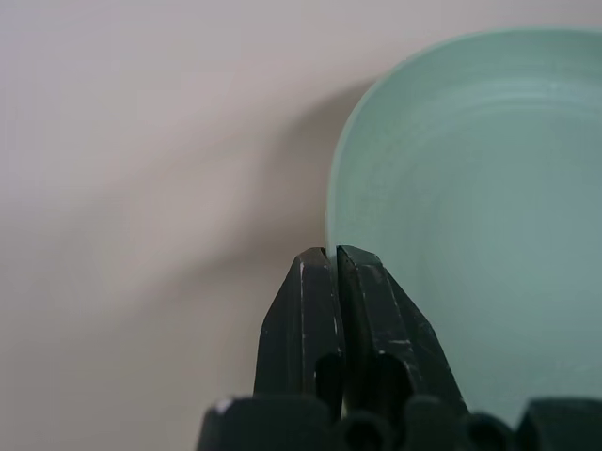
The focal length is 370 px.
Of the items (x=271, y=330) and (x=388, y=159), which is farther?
(x=388, y=159)

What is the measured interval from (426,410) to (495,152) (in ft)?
0.373

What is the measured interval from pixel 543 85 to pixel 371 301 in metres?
0.133

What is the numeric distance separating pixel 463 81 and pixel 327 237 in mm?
89

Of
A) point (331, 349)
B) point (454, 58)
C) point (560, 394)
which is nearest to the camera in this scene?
point (331, 349)

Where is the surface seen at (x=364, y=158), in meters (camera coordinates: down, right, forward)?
(-0.024, 0.022, 0.126)

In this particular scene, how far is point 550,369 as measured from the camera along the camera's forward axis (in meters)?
0.113

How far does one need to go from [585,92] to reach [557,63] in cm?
1.8

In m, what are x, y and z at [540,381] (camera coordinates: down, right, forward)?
(0.047, 0.072, 0.111)

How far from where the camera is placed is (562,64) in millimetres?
145

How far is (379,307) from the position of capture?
0.071 m

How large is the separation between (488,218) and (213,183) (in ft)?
0.321

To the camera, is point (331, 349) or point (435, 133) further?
point (435, 133)

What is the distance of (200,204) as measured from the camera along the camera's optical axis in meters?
0.132

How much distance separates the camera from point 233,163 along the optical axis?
0.137 meters

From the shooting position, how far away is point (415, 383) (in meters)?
0.060

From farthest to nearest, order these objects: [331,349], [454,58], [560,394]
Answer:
1. [454,58]
2. [560,394]
3. [331,349]

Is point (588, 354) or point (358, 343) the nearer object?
point (358, 343)

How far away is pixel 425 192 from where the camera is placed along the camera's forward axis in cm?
13.0

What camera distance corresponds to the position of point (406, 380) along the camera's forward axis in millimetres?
61

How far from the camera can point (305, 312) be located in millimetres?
69

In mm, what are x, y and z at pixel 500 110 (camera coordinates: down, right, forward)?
(-47, 78, 144)
